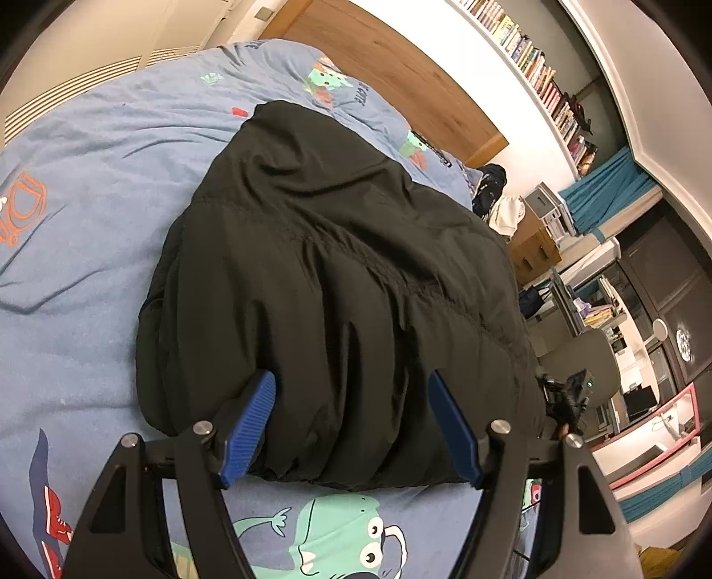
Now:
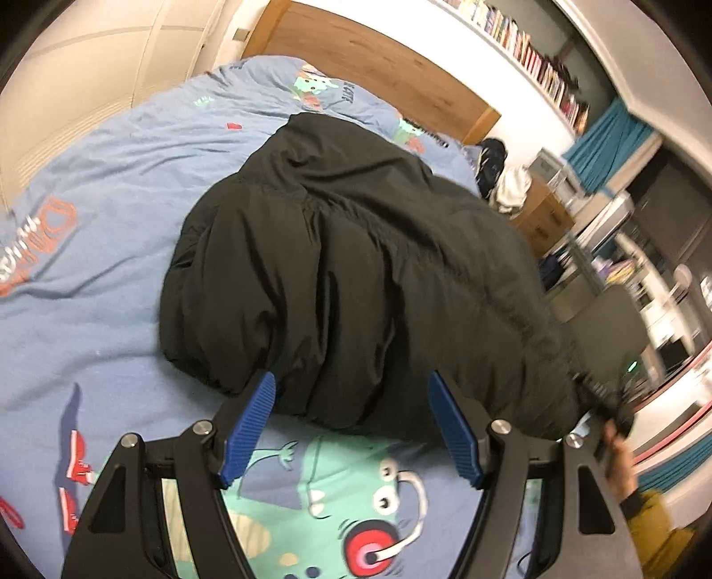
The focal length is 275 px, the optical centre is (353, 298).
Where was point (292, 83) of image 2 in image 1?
[306, 74]
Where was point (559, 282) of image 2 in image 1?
[536, 314]
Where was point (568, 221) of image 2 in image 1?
[555, 257]
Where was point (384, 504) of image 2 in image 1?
[369, 559]
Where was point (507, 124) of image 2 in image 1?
[512, 153]
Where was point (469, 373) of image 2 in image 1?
hidden
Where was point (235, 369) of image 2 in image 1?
hidden
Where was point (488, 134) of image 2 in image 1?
[492, 160]
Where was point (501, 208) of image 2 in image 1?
[491, 235]
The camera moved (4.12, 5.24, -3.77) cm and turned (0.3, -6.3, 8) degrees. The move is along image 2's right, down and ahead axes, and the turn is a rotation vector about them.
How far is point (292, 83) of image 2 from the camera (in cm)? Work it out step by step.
Match in image 1: (306, 74)
Lens distortion: too large to triangulate
Depth by eye: about 90.5 cm
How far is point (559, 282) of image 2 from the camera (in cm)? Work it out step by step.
Match in image 1: (536, 314)
Lens distortion: too large to triangulate
Depth by eye: about 170.4 cm
